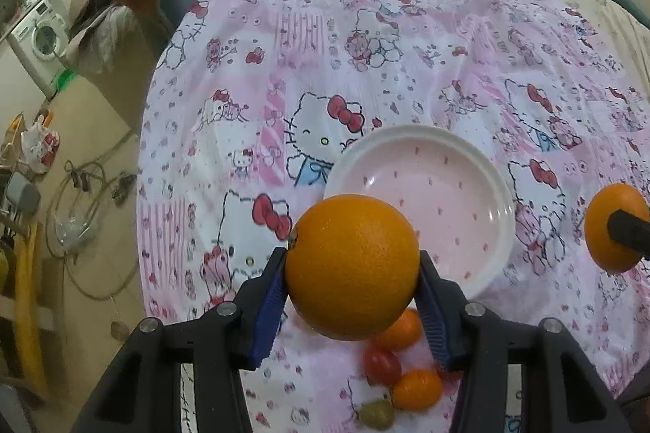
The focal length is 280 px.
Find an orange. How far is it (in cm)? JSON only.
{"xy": [353, 255], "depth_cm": 9.2}
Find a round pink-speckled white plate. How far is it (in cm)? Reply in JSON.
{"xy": [456, 200], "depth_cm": 29.2}
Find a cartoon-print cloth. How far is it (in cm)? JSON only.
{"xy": [311, 50], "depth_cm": 37.8}
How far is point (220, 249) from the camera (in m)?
0.232
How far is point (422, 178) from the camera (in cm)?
30.4
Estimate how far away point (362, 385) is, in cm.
20.0
